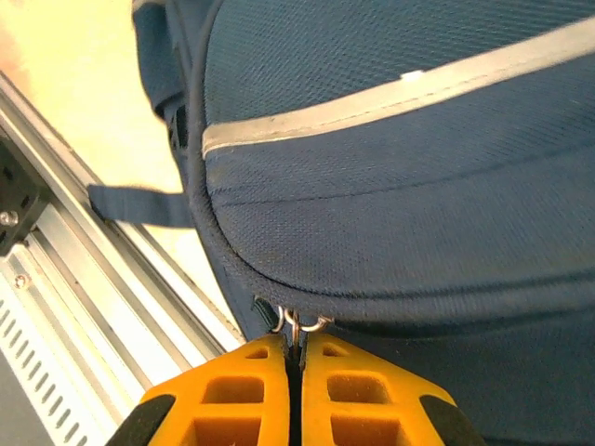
**Tell me the distance between the camera and pixel column 235, row 368. Answer in mm.**
73 mm.

**Can you tell how far pixel column 99, row 226 is from the camera (mm)?**
266 mm.

**Relative to pixel column 191, row 345, how far back does pixel column 106, row 253 sit (mm)?**
36 mm.

**How far does the camera sit from pixel column 142, row 210 (mm)?**
246 mm.

**Find the depth of pixel column 19, row 430. Answer in mm.**
268 mm.

**Pixel column 308, row 362 — depth (mm)?**
75 mm.

